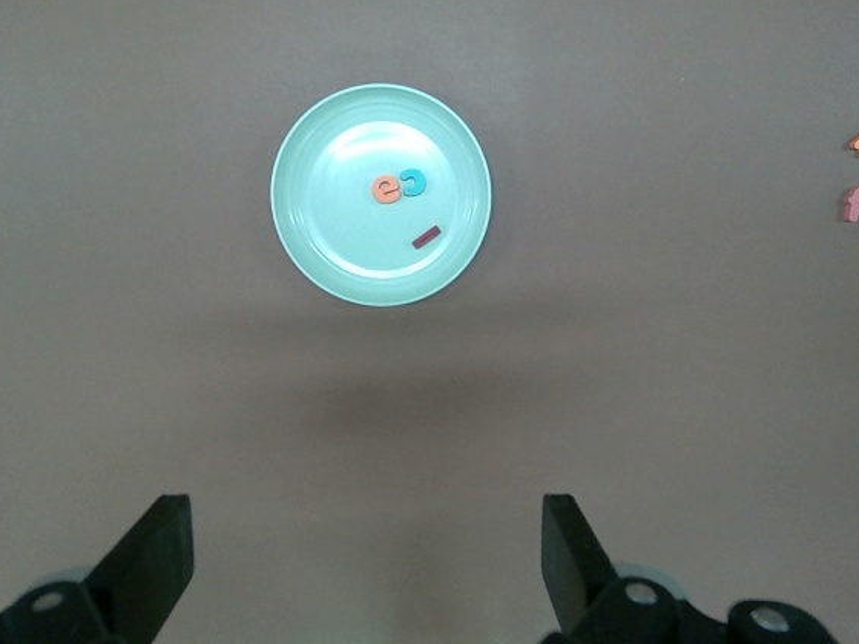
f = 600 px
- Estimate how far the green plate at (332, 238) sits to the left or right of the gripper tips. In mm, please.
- 60 mm left.
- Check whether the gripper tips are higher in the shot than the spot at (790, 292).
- No.
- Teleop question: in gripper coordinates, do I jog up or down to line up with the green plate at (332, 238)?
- Up.
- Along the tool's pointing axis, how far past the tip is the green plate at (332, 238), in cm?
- 40.2 cm.
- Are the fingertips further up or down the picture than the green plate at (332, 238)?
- Down.
